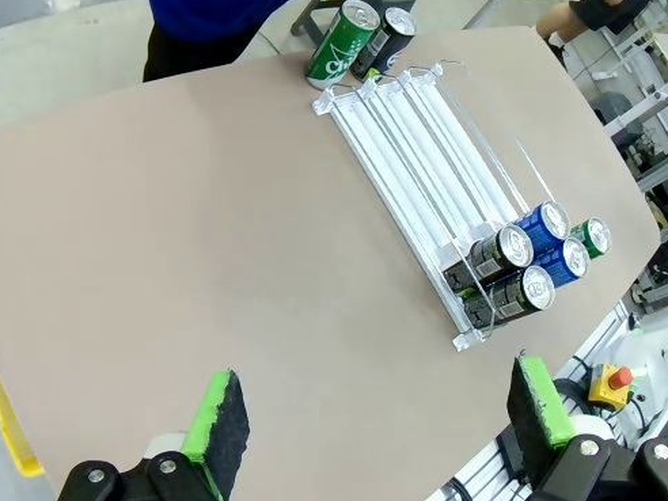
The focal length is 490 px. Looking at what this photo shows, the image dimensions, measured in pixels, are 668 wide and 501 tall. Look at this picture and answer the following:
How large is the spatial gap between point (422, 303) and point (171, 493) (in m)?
0.543

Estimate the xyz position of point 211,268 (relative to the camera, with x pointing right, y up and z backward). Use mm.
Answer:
(-131, -19, -512)

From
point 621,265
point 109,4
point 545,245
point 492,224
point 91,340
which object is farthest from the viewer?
point 109,4

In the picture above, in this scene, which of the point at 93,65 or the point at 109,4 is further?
the point at 109,4

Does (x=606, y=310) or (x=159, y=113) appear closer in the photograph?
(x=159, y=113)

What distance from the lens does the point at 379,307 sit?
22.88 inches

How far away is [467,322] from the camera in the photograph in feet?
2.022

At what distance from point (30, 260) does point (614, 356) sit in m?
1.065

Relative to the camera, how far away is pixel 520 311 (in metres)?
0.537

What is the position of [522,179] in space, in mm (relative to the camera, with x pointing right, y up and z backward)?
(318, 118, -784)

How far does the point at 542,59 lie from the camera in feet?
3.233

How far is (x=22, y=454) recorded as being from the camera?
91.0cm

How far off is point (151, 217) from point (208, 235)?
2.58 inches

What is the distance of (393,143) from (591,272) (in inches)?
17.00

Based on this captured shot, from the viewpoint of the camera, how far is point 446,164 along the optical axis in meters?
0.705

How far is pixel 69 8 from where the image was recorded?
1534 mm

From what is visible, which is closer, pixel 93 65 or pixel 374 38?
pixel 374 38

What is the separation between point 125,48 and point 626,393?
6.038ft

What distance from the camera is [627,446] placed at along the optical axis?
878mm

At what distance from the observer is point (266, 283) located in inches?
20.99

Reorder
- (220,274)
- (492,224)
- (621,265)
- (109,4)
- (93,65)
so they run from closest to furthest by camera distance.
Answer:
(220,274)
(492,224)
(621,265)
(93,65)
(109,4)

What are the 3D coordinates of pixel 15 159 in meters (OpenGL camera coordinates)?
(-0.350, 0.098, -0.455)

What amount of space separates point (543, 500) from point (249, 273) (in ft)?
1.543
